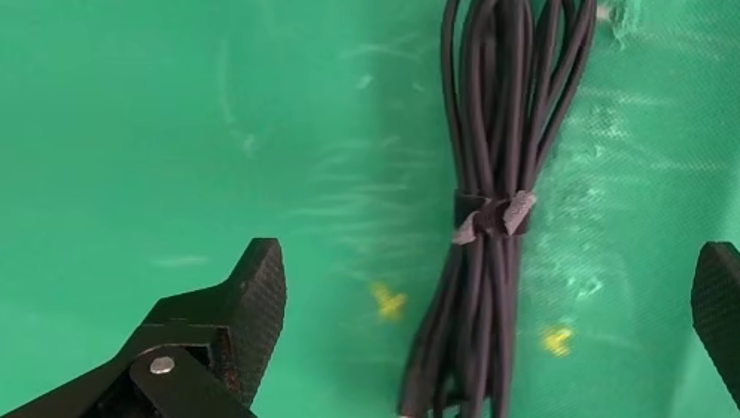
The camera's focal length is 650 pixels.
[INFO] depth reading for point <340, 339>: 0.276 meters.
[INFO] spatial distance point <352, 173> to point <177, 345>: 0.152 meters.
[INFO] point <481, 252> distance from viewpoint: 0.232 meters.
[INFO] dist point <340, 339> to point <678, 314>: 0.139 meters.
